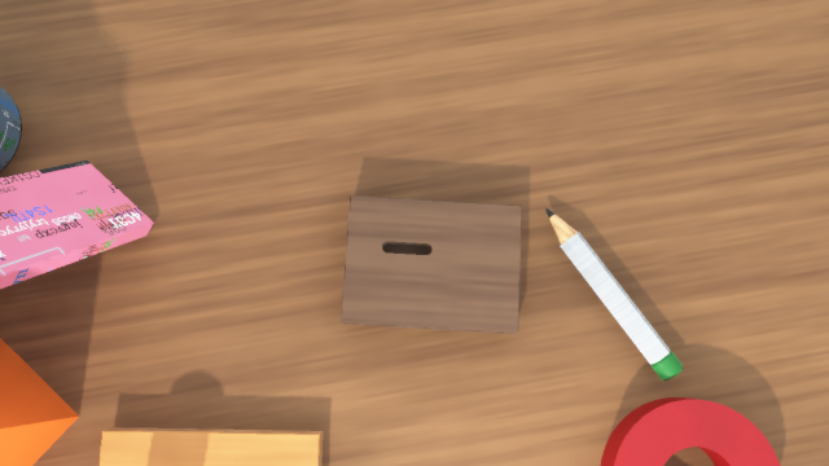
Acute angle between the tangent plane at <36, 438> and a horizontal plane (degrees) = 90
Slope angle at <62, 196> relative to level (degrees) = 57
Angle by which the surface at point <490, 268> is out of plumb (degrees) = 90
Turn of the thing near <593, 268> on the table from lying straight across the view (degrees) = 54
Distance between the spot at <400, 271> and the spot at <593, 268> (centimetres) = 8
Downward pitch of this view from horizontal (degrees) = 80
